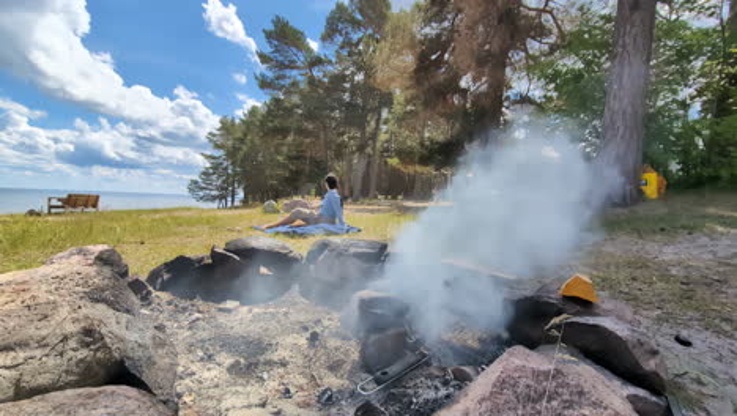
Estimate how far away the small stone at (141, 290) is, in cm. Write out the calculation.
Edge pixels: (131, 277), (151, 301)
Real size ≈ 25.9 cm
Size in pixels = √((151 - 131)² + (301 - 277)²) = 31 px
Focal length ≈ 330 px
Distance from the camera = focal length · real size / size in pixels = 330 · 25.9 / 31 = 275.7 cm
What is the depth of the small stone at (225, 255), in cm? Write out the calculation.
Edge pixels: (210, 250), (240, 261)
Real size ≈ 32.2 cm
Size in pixels = √((240 - 210)² + (261 - 250)²) = 32 px
Distance from the camera = focal length · real size / size in pixels = 330 · 32.2 / 32 = 332.1 cm
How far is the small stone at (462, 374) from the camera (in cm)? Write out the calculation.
Edge pixels: (450, 372), (479, 372)
Real size ≈ 15.8 cm
Size in pixels = 479 - 450 = 29 px
Distance from the camera = focal length · real size / size in pixels = 330 · 15.8 / 29 = 179.8 cm
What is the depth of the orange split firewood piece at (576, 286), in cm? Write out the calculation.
Edge pixels: (560, 288), (598, 297)
Real size ≈ 25.1 cm
Size in pixels = √((598 - 560)² + (297 - 288)²) = 39 px
Distance from the camera = focal length · real size / size in pixels = 330 · 25.1 / 39 = 212.4 cm
